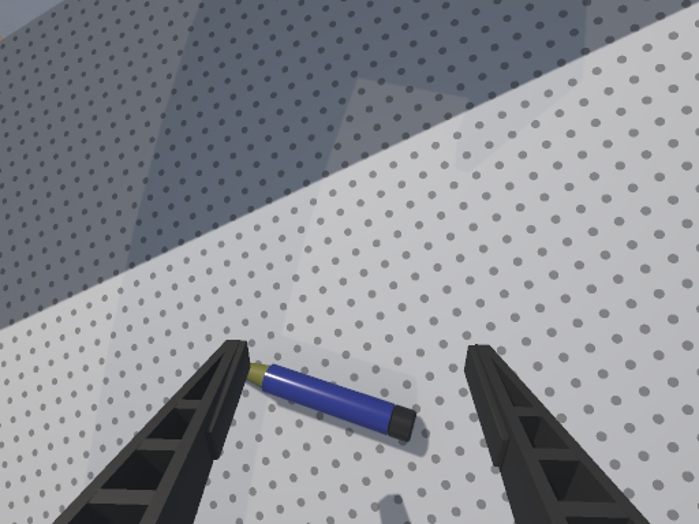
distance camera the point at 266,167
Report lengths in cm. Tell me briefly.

About 24.8 cm from the camera.

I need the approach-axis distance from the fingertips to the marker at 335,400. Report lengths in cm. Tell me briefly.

4.0 cm from the fingertips.

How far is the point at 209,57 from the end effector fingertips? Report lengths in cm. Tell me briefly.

Around 23.1 cm to the point at 209,57.

